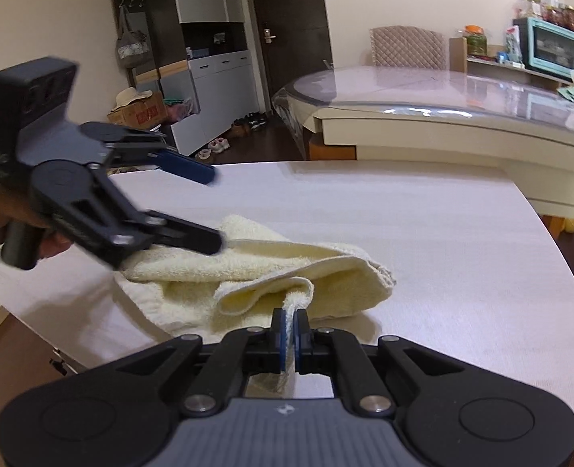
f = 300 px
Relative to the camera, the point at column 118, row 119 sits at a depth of 1.69 m.
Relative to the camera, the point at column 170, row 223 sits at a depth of 0.15 m.
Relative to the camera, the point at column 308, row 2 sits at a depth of 2.49 m.
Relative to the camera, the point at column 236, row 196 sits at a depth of 0.39 m.
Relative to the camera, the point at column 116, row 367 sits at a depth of 0.06 m.
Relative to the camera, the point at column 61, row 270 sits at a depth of 0.31 m.
